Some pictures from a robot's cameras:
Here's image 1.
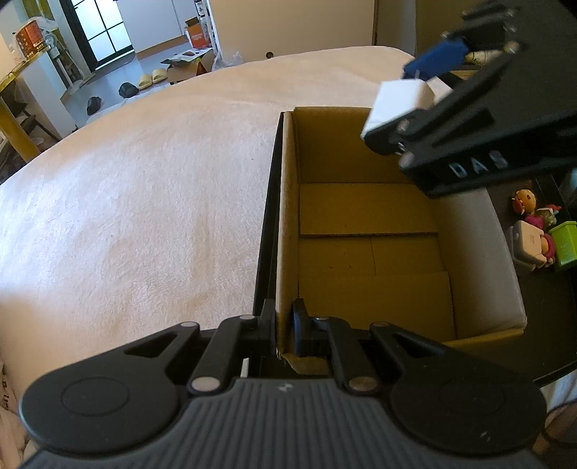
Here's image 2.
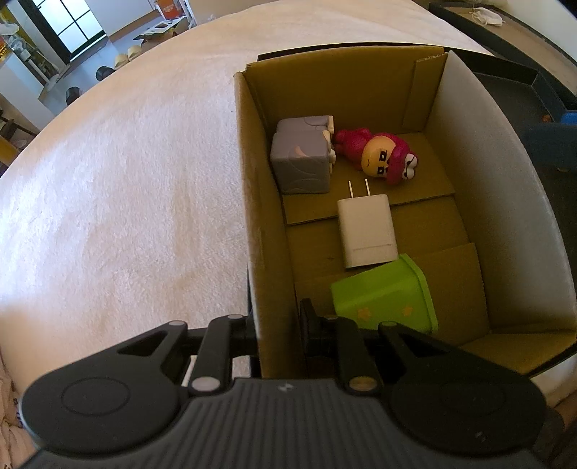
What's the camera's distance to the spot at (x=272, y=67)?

14.3 cm

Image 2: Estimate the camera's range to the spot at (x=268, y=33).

32.0 cm

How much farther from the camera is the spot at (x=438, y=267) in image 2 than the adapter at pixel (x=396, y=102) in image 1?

6.0 cm

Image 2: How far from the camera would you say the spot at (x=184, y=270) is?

20.4 cm

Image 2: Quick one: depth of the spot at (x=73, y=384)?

4.7 cm

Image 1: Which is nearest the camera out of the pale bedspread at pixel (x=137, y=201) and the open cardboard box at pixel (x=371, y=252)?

The open cardboard box

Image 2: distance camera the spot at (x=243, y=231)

20.8 cm

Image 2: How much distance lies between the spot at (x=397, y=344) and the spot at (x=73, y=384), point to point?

9.5 cm

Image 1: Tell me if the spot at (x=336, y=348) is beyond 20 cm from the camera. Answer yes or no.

No

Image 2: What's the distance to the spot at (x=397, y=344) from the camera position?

7.5 cm

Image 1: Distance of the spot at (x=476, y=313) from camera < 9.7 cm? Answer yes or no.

No

